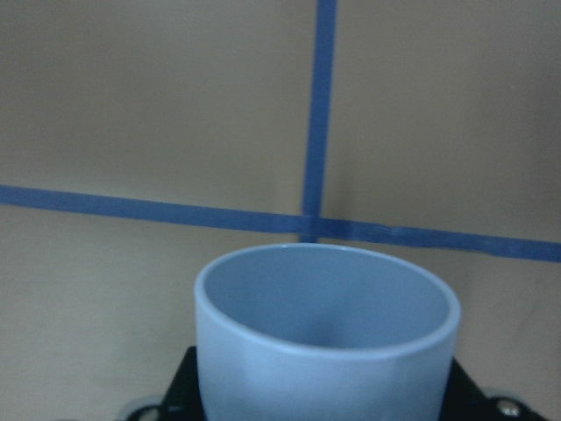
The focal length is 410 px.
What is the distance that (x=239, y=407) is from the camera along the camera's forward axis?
0.350 feet

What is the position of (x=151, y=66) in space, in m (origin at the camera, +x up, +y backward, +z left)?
(0.073, -0.205, 0.066)

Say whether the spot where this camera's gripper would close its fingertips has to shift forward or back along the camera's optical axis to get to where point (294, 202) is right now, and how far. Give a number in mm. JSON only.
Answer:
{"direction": "forward", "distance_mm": 45}

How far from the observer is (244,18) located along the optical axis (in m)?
0.203

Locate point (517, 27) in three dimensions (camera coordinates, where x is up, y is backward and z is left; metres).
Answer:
(0.092, -0.201, -0.117)

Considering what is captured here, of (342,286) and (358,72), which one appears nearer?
(342,286)

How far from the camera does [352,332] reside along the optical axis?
0.174 metres

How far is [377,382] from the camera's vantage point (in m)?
0.105

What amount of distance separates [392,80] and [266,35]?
6.6cm

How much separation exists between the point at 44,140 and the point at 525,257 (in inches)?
9.85

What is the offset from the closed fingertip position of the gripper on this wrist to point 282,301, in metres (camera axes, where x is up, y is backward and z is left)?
(0.021, -0.008, 0.012)

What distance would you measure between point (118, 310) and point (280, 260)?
0.314 feet

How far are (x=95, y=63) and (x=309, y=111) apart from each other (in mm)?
111

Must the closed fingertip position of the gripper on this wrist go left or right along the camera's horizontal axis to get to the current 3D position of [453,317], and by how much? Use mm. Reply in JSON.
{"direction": "right", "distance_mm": 68}

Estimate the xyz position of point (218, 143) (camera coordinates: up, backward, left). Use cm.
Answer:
(3.5, -20.5, 3.2)

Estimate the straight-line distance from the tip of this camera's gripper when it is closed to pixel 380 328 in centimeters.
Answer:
3.4

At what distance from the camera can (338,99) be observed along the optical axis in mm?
203

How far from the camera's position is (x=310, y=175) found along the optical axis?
8.06 inches

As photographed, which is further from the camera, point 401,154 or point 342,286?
point 401,154

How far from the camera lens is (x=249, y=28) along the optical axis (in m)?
0.203

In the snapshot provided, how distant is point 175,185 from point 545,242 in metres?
0.188

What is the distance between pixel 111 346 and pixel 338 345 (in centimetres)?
11.7

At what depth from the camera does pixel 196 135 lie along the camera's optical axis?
0.205m

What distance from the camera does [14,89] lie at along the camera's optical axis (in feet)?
0.677
